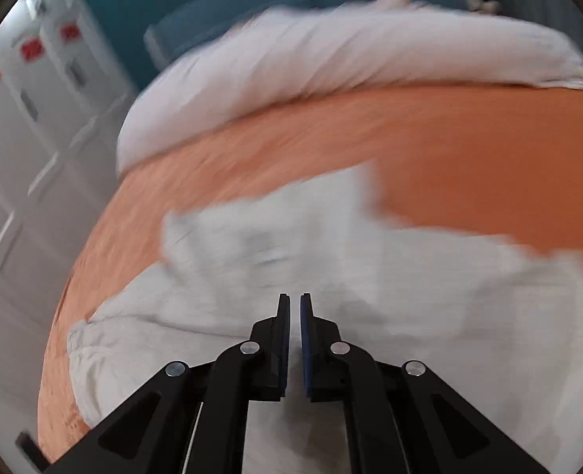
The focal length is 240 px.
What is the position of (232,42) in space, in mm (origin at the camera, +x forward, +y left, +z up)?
(510, 169, 546)

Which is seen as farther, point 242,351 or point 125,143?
point 125,143

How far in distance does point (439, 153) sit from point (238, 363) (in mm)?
359

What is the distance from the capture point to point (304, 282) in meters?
0.189

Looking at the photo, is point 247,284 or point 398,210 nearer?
point 247,284

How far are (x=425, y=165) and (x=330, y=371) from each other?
306 millimetres

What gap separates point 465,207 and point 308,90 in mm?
457

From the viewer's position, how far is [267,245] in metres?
0.221

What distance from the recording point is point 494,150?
10.17 inches

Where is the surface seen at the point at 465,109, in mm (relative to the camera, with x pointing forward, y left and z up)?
(342, -344, 255)

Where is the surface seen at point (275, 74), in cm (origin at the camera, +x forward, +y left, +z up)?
(49.1, 3.9, 38.8)

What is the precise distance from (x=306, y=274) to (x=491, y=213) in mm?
223

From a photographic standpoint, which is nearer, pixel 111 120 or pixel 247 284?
pixel 247 284

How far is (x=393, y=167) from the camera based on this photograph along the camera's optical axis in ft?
0.997

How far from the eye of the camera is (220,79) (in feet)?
1.698

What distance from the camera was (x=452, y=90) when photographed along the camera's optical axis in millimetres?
401

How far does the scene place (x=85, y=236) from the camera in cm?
95.4

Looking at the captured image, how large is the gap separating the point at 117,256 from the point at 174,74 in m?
0.559

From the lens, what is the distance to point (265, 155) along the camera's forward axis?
436 mm

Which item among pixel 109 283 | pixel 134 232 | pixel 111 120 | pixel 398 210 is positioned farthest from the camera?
pixel 111 120

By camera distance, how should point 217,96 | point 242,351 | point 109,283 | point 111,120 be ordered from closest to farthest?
point 242,351 < point 109,283 < point 217,96 < point 111,120

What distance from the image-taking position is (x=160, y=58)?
3.548 ft

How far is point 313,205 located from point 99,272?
1.644ft
